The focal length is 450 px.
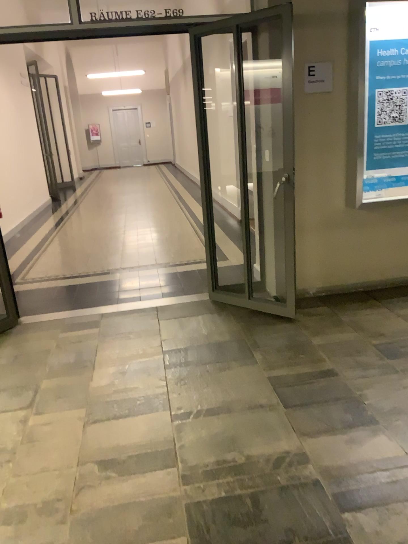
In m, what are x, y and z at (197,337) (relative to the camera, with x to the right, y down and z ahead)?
(-0.04, 0.52, 3.27)

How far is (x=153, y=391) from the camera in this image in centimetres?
265

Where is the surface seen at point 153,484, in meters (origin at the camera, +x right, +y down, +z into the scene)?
(-0.22, 0.94, 1.95)

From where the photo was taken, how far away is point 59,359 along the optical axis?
3.11 meters

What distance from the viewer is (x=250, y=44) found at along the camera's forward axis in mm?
3422

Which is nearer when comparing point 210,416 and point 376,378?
point 210,416

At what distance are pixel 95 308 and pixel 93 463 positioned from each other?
197cm

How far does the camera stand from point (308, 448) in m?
2.10

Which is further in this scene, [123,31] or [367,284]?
[367,284]

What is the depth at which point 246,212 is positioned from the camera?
343 centimetres

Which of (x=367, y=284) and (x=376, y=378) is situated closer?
(x=376, y=378)

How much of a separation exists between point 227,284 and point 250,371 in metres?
1.39

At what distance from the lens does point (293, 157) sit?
3463 millimetres

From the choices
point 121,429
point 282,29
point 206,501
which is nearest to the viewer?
point 206,501

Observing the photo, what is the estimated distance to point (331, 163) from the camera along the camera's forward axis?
353 centimetres

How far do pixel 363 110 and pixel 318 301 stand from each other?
1531 mm

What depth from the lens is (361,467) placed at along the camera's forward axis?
1963 mm

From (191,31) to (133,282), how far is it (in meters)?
2.33

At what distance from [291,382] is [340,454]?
2.04ft

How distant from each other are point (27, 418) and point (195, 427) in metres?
0.94

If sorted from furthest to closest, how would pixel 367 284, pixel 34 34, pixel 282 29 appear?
1. pixel 367 284
2. pixel 34 34
3. pixel 282 29

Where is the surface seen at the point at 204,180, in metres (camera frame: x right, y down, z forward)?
(0.01, -0.67, 3.55)

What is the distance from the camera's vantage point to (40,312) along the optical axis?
3916mm
